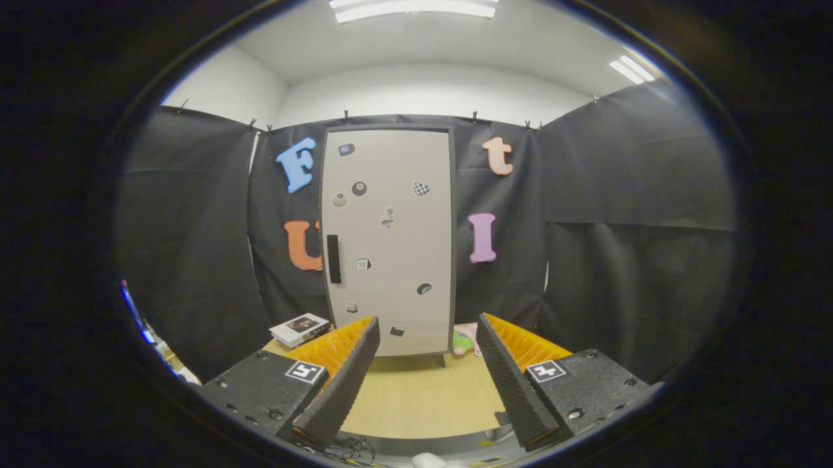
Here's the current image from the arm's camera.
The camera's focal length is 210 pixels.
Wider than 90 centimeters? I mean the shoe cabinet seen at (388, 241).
No
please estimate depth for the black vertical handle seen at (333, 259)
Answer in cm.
55.5 centimeters
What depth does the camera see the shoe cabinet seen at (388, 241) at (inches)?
22.7 inches
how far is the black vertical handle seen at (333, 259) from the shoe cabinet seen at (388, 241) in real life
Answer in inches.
6.7 inches
